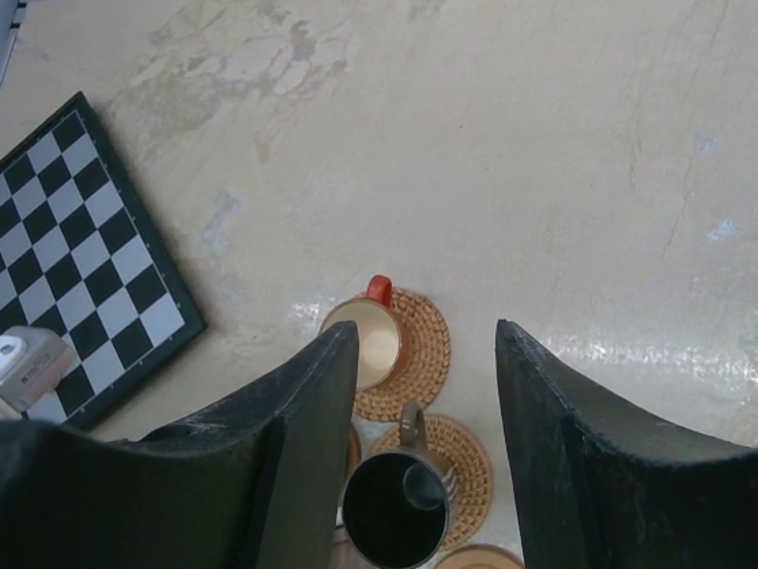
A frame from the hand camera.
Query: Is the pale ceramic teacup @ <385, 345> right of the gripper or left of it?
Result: left
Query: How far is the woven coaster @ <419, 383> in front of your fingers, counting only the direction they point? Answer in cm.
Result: 11.6 cm
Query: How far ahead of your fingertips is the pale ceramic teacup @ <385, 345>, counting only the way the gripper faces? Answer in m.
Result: 0.115 m
